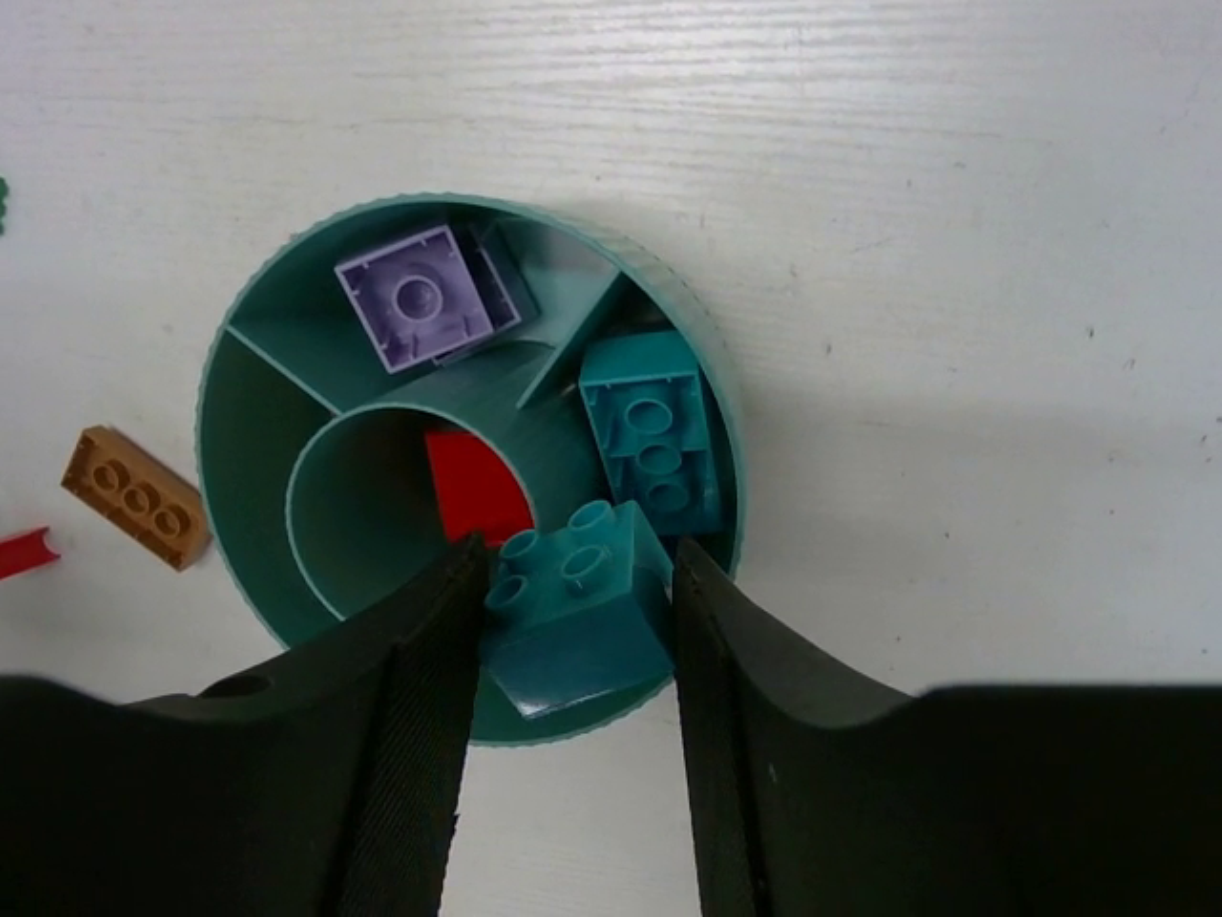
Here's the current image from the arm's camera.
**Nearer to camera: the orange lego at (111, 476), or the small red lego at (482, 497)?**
the small red lego

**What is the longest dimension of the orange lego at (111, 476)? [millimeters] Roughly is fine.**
68 mm

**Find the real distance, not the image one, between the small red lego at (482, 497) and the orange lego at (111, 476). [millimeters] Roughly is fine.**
217 mm

